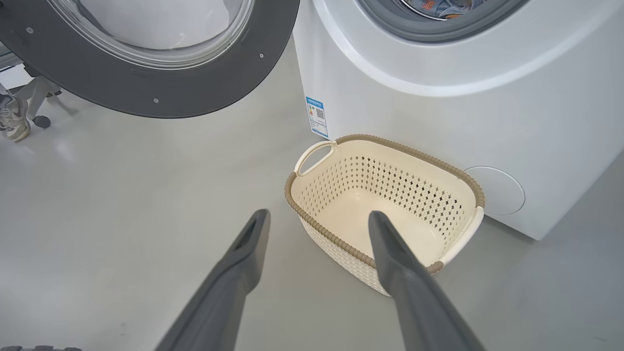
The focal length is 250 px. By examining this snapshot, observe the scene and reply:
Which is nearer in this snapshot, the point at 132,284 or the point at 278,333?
the point at 278,333

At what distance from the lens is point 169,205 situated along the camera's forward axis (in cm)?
60.6

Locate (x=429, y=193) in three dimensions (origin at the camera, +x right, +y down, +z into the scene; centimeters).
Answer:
(20.4, 3.2, 43.4)

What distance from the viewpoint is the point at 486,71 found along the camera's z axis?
12.77 inches

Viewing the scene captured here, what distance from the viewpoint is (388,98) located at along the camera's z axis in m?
0.449

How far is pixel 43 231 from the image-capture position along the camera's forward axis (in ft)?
1.981

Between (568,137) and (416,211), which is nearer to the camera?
(568,137)

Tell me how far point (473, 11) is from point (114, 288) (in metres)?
0.731

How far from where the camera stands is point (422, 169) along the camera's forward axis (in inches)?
16.77

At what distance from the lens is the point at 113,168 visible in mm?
760

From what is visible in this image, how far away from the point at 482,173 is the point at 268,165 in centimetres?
47.0

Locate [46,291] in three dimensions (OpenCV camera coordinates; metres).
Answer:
(-0.538, 0.236, 0.478)

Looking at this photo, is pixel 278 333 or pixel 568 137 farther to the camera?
pixel 278 333

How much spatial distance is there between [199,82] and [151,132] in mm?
617

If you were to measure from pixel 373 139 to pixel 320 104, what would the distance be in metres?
0.200

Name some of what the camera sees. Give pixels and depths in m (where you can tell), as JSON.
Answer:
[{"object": "clothes", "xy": [443, 2]}, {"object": "grey-blue gasket", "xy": [392, 27], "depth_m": 0.388}]

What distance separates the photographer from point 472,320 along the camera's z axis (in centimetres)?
34.6

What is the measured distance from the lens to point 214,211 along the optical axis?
22.42 inches
